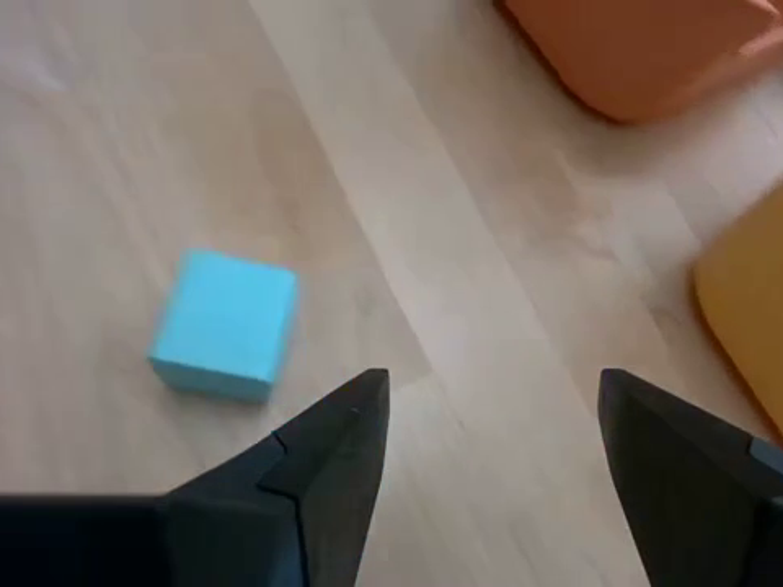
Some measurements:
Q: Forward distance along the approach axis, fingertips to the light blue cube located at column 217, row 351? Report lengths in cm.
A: Roughly 1.9 centimeters
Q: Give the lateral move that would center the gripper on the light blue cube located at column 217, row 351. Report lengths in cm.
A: 6.5 centimeters left
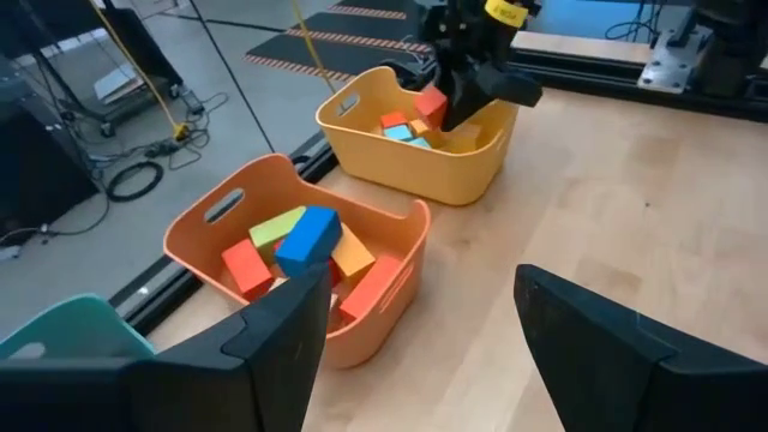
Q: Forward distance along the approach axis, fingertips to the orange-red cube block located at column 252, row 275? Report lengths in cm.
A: Roughly 20.9 centimeters
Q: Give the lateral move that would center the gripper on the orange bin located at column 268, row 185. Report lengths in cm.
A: 13.4 centimeters left
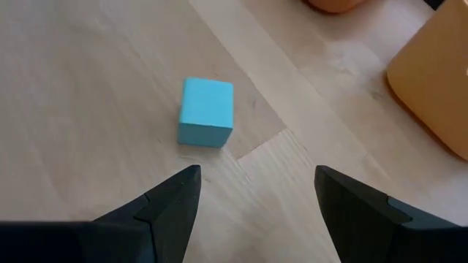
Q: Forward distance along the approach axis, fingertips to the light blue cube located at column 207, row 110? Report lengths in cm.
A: Roughly 3.1 centimeters
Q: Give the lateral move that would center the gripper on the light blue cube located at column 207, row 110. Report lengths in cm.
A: 2.6 centimeters left
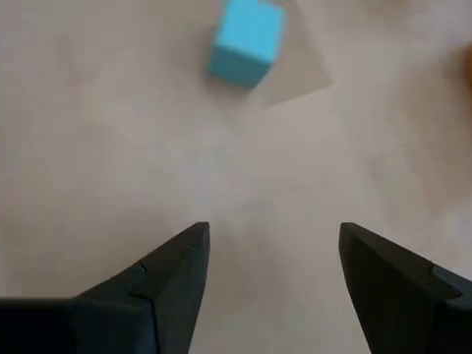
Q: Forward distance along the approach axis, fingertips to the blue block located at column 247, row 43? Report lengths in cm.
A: Roughly 6.5 centimeters
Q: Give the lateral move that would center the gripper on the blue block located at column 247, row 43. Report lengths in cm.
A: 0.9 centimeters left
